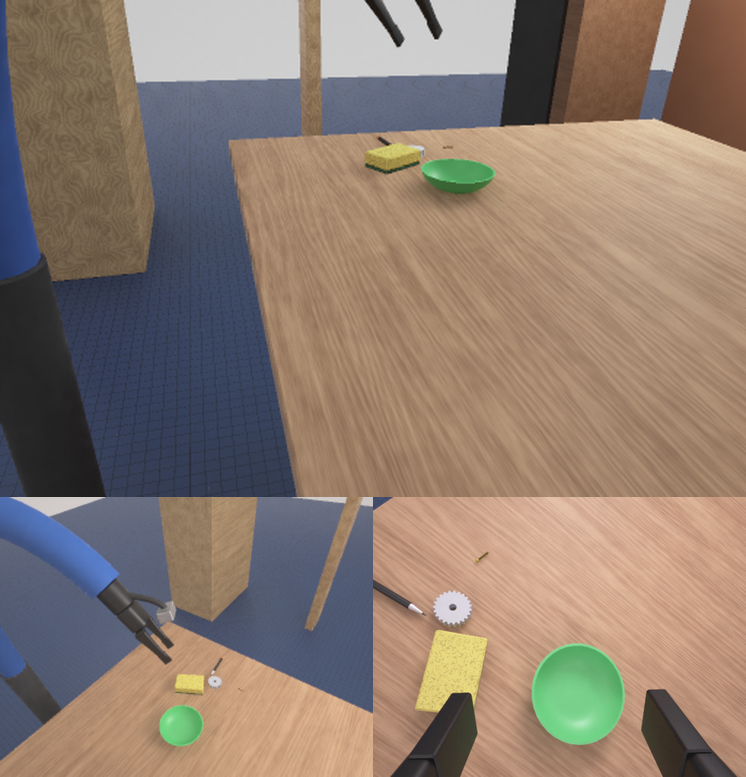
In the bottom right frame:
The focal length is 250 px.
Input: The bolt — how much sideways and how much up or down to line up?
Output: Jog 9.9 centimetres to the left and 4.2 centimetres up.
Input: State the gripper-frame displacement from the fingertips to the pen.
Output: Travel 18.5 centimetres to the left, 0.1 centimetres up and 21.0 centimetres forward.
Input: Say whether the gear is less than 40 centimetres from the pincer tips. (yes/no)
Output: Yes
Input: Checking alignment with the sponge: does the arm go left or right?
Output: Pretty sure it's left.
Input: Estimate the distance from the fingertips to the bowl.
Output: The fingertips are 23.4 centimetres from the bowl.
